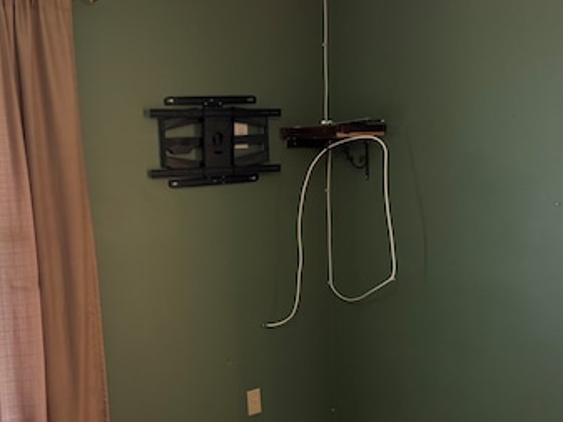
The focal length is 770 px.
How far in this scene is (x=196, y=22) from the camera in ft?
10.4

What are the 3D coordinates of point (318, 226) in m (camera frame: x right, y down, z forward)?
(0.17, 0.07, 3.59)

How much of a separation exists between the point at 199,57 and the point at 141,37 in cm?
28

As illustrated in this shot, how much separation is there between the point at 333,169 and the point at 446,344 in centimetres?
94

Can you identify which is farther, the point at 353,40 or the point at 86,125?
the point at 353,40

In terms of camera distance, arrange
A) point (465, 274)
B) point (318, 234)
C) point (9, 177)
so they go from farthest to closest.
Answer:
point (318, 234) > point (465, 274) > point (9, 177)

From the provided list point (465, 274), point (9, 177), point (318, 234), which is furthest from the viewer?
point (318, 234)

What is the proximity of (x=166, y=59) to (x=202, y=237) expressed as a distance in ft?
2.47

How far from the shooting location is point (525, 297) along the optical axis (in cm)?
284

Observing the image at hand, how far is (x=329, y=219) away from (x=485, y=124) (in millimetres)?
940

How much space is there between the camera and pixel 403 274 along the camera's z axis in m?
3.29

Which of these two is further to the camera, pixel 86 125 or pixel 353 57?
pixel 353 57

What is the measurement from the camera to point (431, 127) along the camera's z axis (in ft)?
10.2

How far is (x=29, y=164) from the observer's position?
2644mm

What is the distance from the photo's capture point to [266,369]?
347cm

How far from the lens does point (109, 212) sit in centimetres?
296

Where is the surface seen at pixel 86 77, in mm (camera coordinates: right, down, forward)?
(-743, -509, 2864)

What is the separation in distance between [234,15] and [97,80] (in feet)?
2.33

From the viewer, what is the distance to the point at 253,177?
3.35 metres

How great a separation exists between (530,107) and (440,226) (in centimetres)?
59

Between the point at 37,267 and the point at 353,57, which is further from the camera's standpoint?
the point at 353,57

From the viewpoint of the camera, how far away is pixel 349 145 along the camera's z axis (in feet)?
11.3

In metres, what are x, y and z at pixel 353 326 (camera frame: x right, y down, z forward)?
(0.33, 0.53, 3.57)
